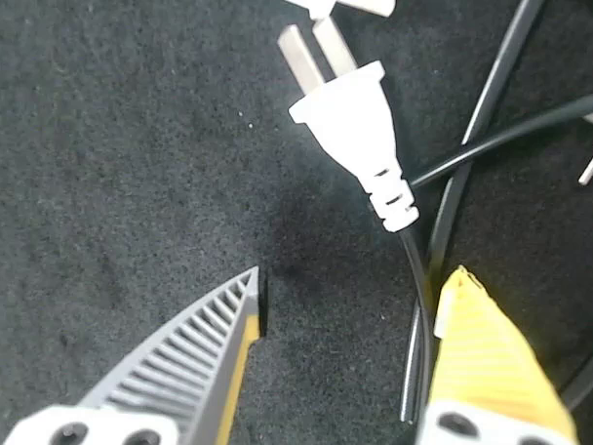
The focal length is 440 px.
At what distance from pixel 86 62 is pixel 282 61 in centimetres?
5.7

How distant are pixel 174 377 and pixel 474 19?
0.107m

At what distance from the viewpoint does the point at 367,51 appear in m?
0.114

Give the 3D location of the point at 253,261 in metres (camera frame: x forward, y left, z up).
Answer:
(0.131, 0.013, -0.011)

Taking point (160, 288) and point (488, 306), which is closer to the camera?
point (488, 306)

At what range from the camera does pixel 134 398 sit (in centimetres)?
8.0

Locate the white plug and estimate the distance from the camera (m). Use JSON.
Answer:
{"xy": [349, 131], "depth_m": 0.103}

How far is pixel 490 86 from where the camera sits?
0.110 metres

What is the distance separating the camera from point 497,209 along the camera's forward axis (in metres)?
0.118

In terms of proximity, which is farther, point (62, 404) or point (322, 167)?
point (62, 404)

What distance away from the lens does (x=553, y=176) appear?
0.114 meters

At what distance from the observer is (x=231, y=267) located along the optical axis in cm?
13.2

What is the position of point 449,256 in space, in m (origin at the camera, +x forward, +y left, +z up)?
(0.122, -0.042, -0.009)

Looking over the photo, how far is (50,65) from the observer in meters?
0.127

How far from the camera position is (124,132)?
0.128m

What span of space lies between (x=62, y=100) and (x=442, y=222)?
11.4 cm

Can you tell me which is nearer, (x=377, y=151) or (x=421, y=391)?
(x=377, y=151)

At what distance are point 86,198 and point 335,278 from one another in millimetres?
79
